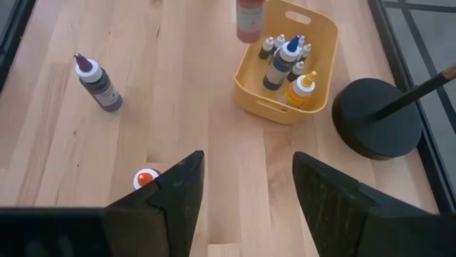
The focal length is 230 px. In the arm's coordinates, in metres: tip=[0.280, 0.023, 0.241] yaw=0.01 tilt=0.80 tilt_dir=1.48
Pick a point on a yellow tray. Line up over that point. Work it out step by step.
Yellow tray: at (255, 98)
Going straight down, the gripper lands at: (216, 214)
Offset right in the picture ≈ 0.050 m
Offset up in the picture ≈ 0.154 m
Picture right, in the arm's axes = (cos(yaw), sin(yaw)) = (cos(0.01), sin(0.01)) = (1.000, 0.010)
Picture up, in the arm's axes = (-sin(yaw), cos(yaw)) = (-0.010, 1.000)
Move = offset right × picture right + offset up × picture up = 0.050 × (1.000, 0.010) + 0.154 × (-0.010, 1.000) = (0.048, 0.154) m
Target = tip + move = (0.280, 0.023) + (0.048, 0.154) = (0.328, 0.177) m
Distance to move = √(0.048² + 0.154²) = 0.161 m
Lined up before the move (within 0.02 m)? 0.161 ≥ 0.02, so no
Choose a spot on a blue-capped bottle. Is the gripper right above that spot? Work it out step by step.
Blue-capped bottle: at (286, 58)
Going straight down, the gripper lands at: (216, 214)
Offset right in the picture ≈ 0.093 m
Offset up in the picture ≈ 0.212 m
Picture right, in the arm's axes = (cos(yaw), sin(yaw)) = (cos(0.01), sin(0.01)) = (1.000, 0.010)
Picture up, in the arm's axes = (-sin(yaw), cos(yaw)) = (-0.010, 1.000)
Move = offset right × picture right + offset up × picture up = 0.093 × (1.000, 0.010) + 0.212 × (-0.010, 1.000) = (0.091, 0.213) m
Target = tip + move = (0.280, 0.023) + (0.091, 0.213) = (0.371, 0.236) m
Distance to move = √(0.091² + 0.213²) = 0.232 m
Lined up (within 0.02 m)? 0.232 ≥ 0.02, so no
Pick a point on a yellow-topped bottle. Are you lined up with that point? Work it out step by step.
Yellow-topped bottle: at (298, 93)
Going straight down, the gripper lands at: (216, 214)
Offset right in the picture ≈ 0.107 m
Offset up in the picture ≈ 0.155 m
Picture right, in the arm's axes = (cos(yaw), sin(yaw)) = (cos(0.01), sin(0.01)) = (1.000, 0.010)
Picture up, in the arm's axes = (-sin(yaw), cos(yaw)) = (-0.010, 1.000)
Move = offset right × picture right + offset up × picture up = 0.107 × (1.000, 0.010) + 0.155 × (-0.010, 1.000) = (0.105, 0.156) m
Target = tip + move = (0.280, 0.023) + (0.105, 0.156) = (0.385, 0.179) m
Distance to move = √(0.105² + 0.156²) = 0.188 m
Lined up (within 0.02 m)? 0.188 ≥ 0.02, so no
